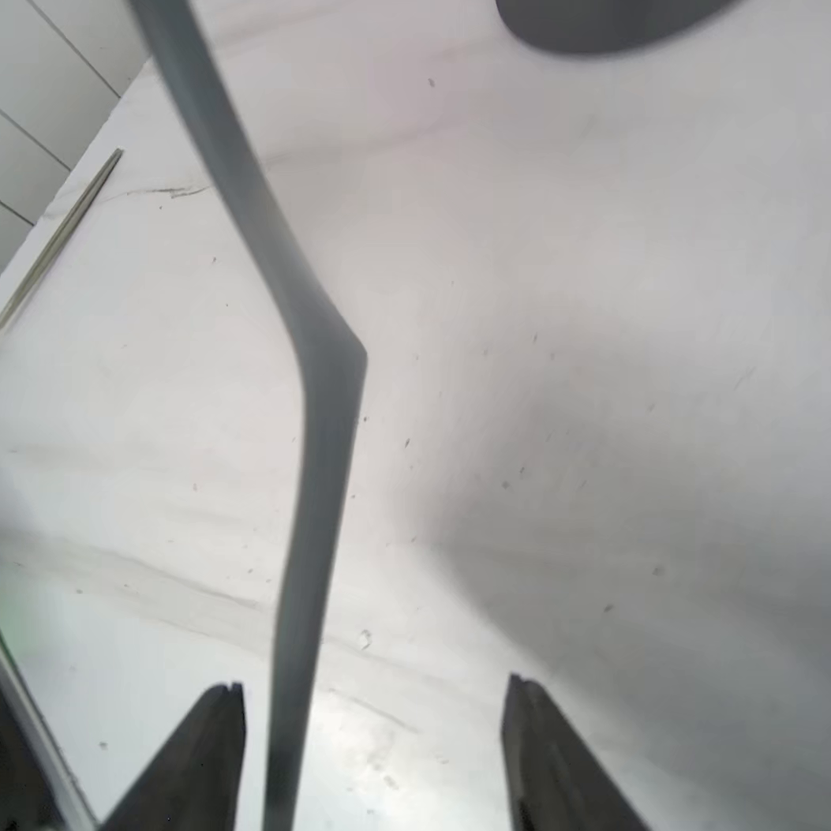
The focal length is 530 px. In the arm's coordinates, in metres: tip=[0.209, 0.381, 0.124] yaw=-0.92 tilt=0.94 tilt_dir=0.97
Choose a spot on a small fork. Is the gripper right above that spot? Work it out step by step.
Small fork: pixel (27, 282)
Going straight down, the gripper lands at: (497, 686)
Offset right in the image ≈ -0.334 m
Offset up in the image ≈ 0.251 m
Image right, in the arm's axes = (cos(yaw), sin(yaw)) = (cos(-0.92), sin(-0.92)) = (0.606, -0.796)
Image up, in the arm's axes = (-sin(yaw), cos(yaw)) = (0.796, 0.606)
Move = offset right · image right + offset up · image up = -0.334 · (0.606, -0.796) + 0.251 · (0.796, 0.606) = (-0.003, 0.418) m
Target = tip + move = (0.209, 0.381) + (-0.003, 0.418) = (0.206, 0.799) m
Length of the move = √((-0.003)² + 0.418²) = 0.418 m
Lined up (within 0.02 m)? 0.418 ≥ 0.02, so no
